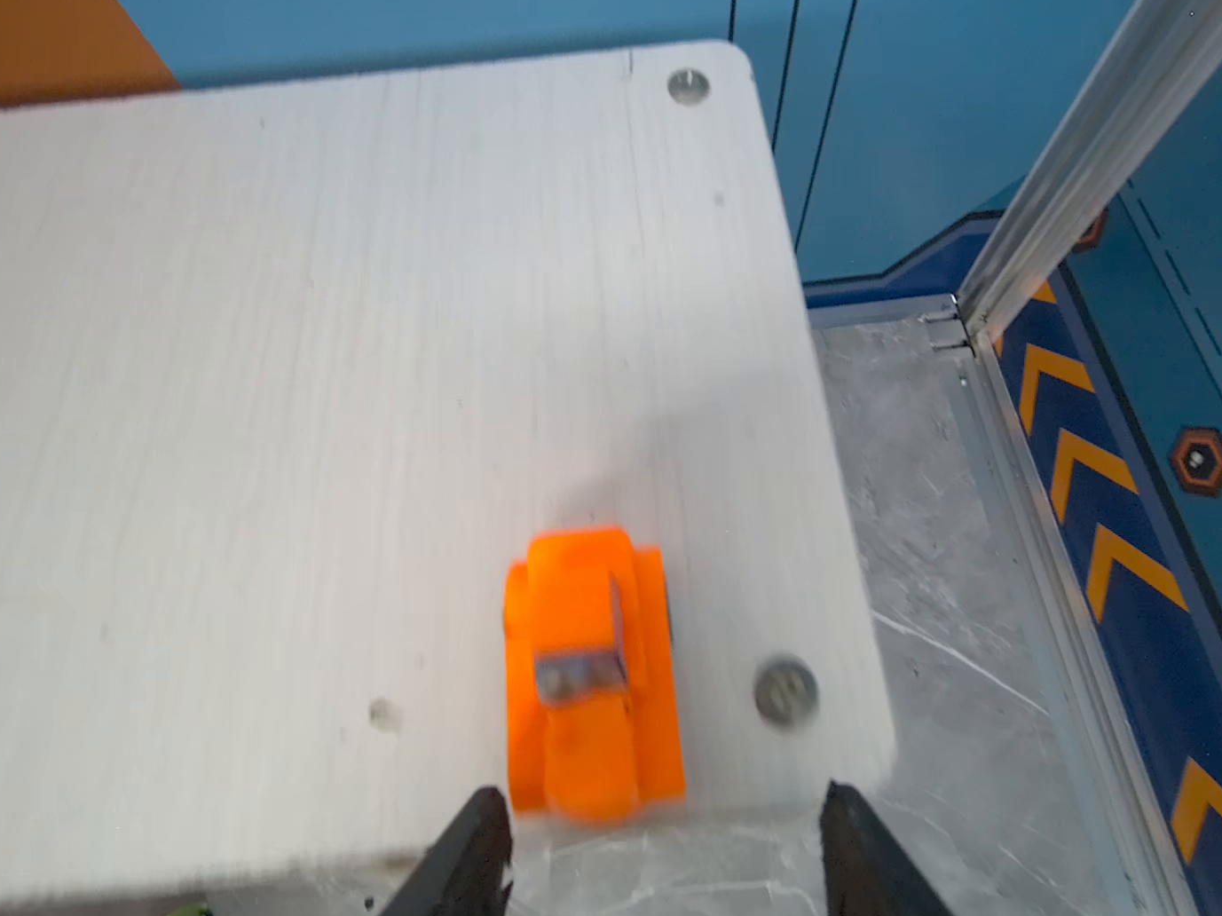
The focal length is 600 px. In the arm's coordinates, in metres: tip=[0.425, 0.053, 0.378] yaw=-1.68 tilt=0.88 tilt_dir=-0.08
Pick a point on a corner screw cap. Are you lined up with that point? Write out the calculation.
Corner screw cap: pixel (786, 689)
Going straight down, the gripper lands at: (657, 816)
Error right in the picture ≈ 0.024 m
Error up in the picture ≈ 0.019 m
Picture right, in the arm's axes = (cos(yaw), sin(yaw)) = (cos(-1.68), sin(-1.68)) = (-0.109, -0.994)
Picture up, in the arm's axes = (-sin(yaw), cos(yaw)) = (0.994, -0.109)
Move = error right × picture right + error up × picture up = 0.024 × (-0.109, -0.994) + 0.019 × (0.994, -0.109) = (0.016, -0.026) m
Goal = tip + move = (0.425, 0.053) + (0.016, -0.026) = (0.441, 0.027) m
Distance to move = √(0.016² + (-0.026)²) = 0.031 m
Lined up (within 0.02 m)? 0.031 ≥ 0.02, so no
